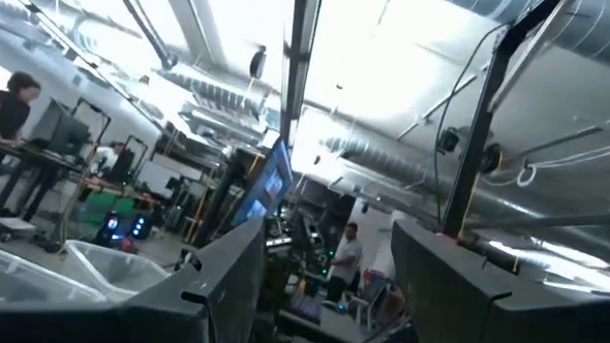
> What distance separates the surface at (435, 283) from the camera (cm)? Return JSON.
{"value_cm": 7.9}
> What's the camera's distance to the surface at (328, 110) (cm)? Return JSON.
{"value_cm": 475.8}
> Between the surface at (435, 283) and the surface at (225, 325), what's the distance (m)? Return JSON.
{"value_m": 0.049}
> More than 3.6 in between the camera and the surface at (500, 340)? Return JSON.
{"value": false}
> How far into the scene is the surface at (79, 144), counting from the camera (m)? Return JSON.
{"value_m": 4.015}
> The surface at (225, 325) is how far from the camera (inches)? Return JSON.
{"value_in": 2.6}
